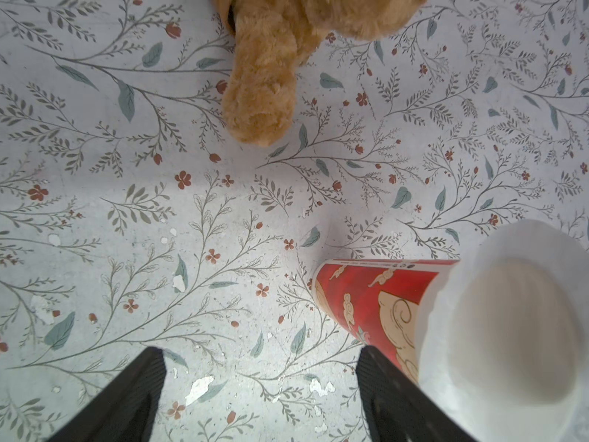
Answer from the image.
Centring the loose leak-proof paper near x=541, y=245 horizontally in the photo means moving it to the left.
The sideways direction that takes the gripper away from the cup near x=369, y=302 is left.
